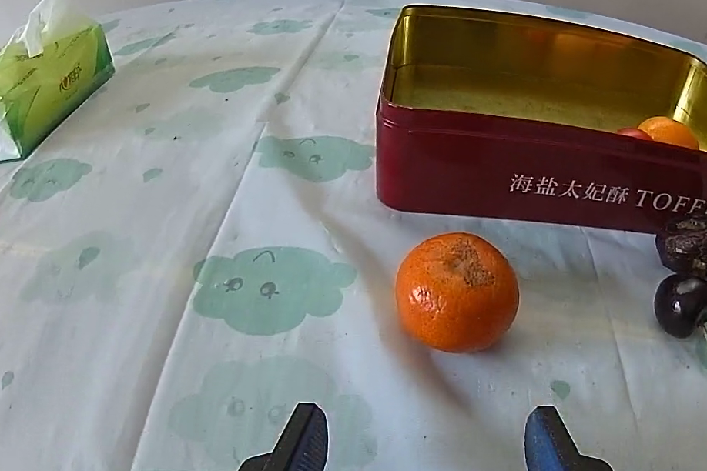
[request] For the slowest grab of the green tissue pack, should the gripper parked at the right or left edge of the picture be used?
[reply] right
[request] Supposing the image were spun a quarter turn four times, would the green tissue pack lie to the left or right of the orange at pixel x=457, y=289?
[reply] left
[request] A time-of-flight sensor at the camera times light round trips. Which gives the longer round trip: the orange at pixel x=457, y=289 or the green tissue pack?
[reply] the green tissue pack
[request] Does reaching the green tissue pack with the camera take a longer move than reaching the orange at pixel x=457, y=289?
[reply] yes
